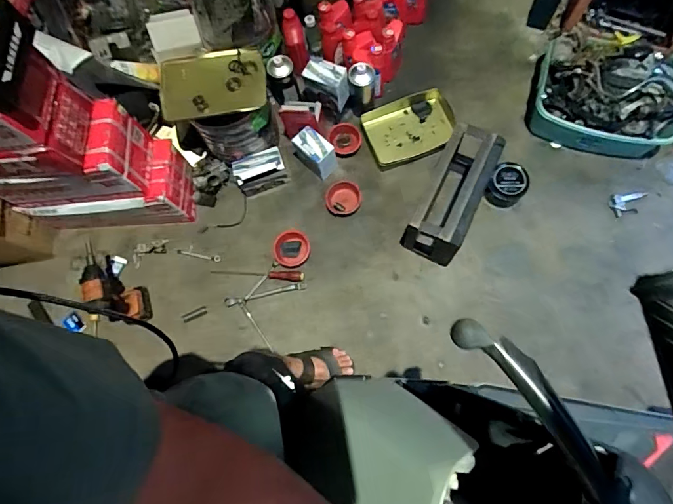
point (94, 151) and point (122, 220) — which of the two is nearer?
point (94, 151)

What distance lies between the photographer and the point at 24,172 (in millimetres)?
1068

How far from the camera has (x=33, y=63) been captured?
0.943 metres

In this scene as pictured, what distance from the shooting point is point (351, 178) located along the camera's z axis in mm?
1467

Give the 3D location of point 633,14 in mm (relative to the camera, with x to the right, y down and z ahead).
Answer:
(1056, -846, 1392)

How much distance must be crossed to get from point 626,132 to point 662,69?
0.239 meters

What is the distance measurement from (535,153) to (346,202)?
692 millimetres

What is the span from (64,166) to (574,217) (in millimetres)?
1481

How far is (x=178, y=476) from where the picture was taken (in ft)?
0.822

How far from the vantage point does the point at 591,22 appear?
4.600ft

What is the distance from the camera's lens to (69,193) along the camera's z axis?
1.239 metres

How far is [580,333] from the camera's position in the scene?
1.308m

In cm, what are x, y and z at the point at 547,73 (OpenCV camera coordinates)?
(70.3, -59.6, 132.5)

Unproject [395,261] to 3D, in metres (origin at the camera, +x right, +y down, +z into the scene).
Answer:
(0.199, 0.029, 1.370)

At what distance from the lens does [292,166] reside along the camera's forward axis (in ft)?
5.146

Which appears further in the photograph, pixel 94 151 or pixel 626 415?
pixel 94 151

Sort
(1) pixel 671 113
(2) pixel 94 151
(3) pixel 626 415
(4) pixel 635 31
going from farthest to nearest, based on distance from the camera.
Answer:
(4) pixel 635 31
(1) pixel 671 113
(2) pixel 94 151
(3) pixel 626 415

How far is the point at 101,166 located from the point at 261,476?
3.506 ft

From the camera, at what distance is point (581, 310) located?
4.319ft

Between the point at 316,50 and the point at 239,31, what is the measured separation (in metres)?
0.331

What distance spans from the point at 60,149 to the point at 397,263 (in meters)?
0.976

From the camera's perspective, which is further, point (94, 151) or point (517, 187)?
point (517, 187)

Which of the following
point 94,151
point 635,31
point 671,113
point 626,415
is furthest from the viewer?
point 635,31
